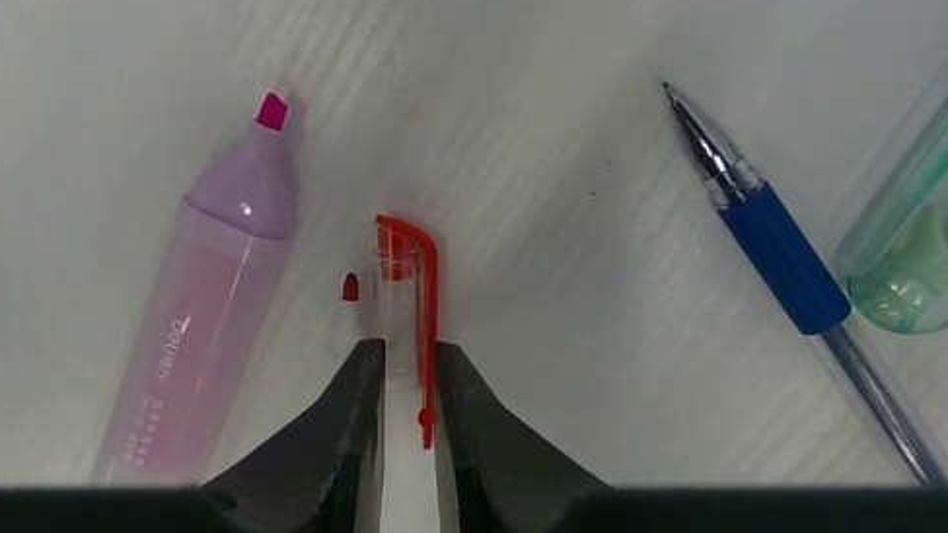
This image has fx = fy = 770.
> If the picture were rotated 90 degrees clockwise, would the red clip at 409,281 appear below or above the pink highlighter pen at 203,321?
below
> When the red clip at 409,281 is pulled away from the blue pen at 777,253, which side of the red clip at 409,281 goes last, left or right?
right
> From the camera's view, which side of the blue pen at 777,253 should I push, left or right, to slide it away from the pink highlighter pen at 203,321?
left
